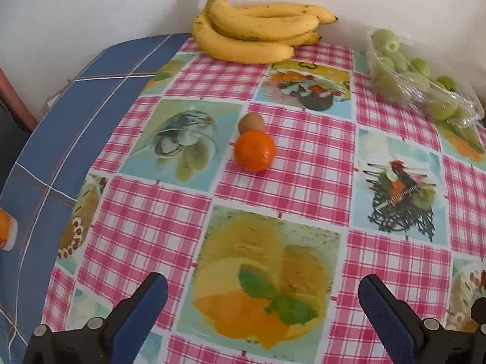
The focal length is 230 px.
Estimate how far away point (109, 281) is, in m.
0.17
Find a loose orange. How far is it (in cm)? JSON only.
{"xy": [254, 150], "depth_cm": 18.8}
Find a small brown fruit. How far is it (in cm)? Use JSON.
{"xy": [251, 122], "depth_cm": 20.7}
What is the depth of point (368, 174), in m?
0.21
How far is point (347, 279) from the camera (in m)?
0.17
